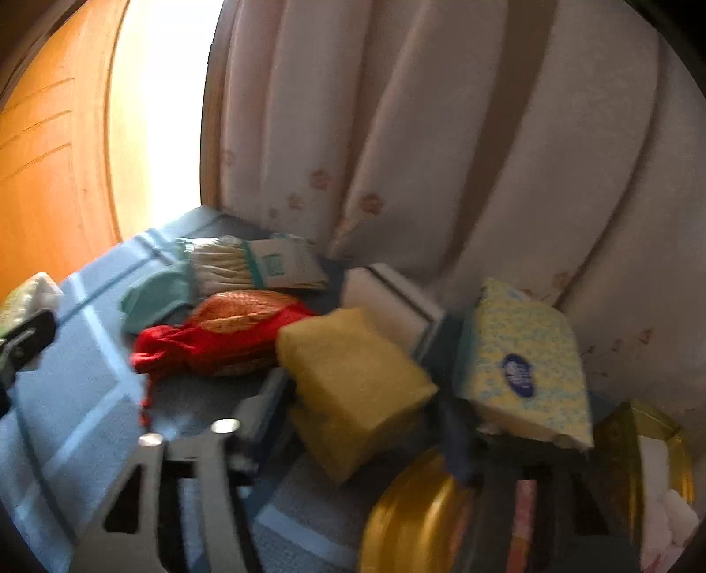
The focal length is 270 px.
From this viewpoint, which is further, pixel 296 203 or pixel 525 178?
pixel 296 203

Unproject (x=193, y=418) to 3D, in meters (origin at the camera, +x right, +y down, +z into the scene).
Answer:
(-0.088, 0.062, 0.118)

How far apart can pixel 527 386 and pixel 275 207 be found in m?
0.252

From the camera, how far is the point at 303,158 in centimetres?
19.9

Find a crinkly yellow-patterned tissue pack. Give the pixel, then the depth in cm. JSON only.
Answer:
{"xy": [525, 362], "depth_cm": 13.0}

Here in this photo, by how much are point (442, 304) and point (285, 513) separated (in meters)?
0.209

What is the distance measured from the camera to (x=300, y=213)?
0.780 feet

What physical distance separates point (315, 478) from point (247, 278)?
130 mm

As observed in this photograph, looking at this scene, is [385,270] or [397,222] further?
[397,222]

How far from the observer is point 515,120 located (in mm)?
127

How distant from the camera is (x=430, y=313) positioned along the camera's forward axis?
0.440ft

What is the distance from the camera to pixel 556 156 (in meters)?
0.122

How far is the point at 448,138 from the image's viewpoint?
0.479 ft

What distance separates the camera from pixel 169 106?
0.610m

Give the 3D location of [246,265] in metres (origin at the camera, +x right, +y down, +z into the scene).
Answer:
(-0.076, -0.027, 0.176)

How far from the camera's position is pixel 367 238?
22.0 cm

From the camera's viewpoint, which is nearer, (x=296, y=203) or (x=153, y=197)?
(x=296, y=203)

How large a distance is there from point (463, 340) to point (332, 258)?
13.8 centimetres
